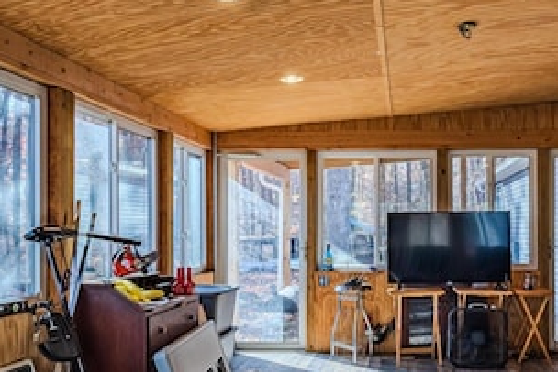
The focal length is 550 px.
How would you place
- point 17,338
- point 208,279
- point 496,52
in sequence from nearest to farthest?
point 17,338, point 496,52, point 208,279

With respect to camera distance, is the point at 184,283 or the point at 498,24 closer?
the point at 498,24

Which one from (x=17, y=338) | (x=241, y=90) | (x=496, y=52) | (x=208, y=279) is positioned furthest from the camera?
(x=208, y=279)

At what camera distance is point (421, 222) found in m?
5.03

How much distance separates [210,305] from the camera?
4.53 m

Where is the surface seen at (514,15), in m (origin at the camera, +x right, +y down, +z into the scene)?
(1.36, -0.98, 3.03)

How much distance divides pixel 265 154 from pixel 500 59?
270 cm

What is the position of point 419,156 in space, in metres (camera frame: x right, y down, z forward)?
(1.45, -0.30, 5.49)

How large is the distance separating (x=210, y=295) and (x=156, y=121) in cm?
144

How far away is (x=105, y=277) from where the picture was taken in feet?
13.3

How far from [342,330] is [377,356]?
1.54ft

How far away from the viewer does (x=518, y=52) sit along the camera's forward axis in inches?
144

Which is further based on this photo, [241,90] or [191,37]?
[241,90]

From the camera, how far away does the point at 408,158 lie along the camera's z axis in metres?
5.53

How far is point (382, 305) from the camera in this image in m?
5.37

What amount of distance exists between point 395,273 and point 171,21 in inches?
123

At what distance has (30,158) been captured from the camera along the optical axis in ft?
11.2

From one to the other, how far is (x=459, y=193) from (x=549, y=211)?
92 cm

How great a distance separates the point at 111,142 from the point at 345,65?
173 cm

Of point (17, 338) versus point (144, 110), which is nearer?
point (17, 338)

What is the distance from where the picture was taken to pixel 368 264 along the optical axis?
218 inches

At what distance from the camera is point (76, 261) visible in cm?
350

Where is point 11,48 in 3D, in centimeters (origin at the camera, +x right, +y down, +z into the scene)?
(-125, -65, 308)
